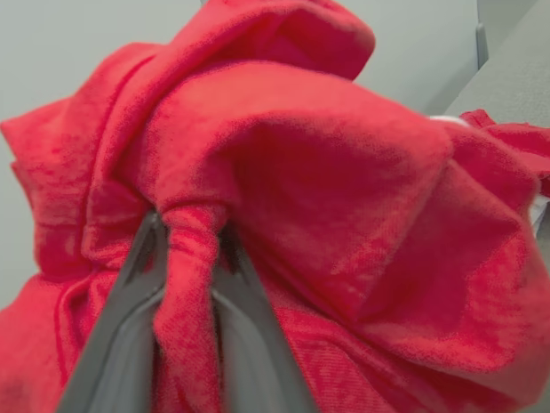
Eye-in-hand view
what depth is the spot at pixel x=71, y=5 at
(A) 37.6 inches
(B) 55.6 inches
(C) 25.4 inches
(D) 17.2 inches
D
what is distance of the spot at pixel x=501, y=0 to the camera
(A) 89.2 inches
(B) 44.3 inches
A
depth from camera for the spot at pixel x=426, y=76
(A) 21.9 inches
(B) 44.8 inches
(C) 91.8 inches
B
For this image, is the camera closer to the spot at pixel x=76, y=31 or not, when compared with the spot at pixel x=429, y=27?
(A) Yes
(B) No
A
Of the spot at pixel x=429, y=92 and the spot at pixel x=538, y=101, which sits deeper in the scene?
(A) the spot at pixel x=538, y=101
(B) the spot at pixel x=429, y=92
B
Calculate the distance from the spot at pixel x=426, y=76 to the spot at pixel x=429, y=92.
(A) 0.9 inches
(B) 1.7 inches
B
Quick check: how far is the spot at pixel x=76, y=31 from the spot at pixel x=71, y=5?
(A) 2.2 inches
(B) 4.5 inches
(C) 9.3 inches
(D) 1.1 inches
D
